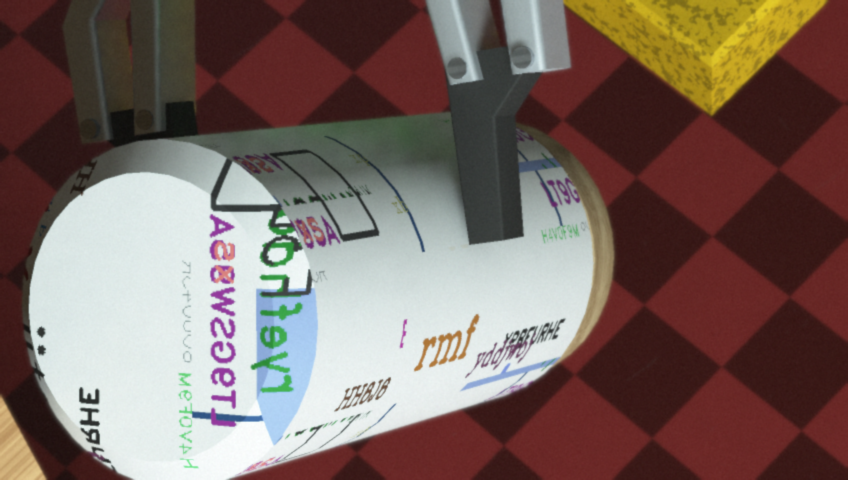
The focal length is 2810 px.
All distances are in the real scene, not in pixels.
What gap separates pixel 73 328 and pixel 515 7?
0.367ft

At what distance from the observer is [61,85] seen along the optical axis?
1.694 m

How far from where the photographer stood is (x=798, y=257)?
159.8cm

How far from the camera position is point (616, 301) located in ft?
5.235

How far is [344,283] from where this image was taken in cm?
54.0

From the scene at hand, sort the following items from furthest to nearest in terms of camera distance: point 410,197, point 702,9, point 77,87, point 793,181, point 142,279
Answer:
1. point 793,181
2. point 702,9
3. point 77,87
4. point 410,197
5. point 142,279

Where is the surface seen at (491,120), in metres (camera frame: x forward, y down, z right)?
(0.583, -0.025, 0.014)

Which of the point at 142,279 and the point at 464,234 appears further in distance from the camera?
the point at 464,234

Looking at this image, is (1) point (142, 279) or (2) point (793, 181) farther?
(2) point (793, 181)

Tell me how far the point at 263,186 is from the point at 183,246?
19mm

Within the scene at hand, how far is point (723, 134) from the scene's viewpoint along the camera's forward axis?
1639 mm

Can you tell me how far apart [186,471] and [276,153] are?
6.5cm

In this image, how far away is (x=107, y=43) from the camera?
2.062ft

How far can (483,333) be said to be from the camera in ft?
1.960

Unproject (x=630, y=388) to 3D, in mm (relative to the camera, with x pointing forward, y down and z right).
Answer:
(1570, 83, 115)

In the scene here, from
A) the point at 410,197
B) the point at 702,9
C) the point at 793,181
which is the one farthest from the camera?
the point at 793,181

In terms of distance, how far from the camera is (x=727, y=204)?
161.8 cm

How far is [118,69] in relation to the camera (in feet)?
2.071

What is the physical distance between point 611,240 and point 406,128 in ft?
0.237

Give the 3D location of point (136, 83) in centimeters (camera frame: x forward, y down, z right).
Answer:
(61.9, -3.4, -6.3)

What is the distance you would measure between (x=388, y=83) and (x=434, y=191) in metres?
1.091

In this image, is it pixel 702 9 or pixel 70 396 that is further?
pixel 702 9

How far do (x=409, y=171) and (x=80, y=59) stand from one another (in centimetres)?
8.9
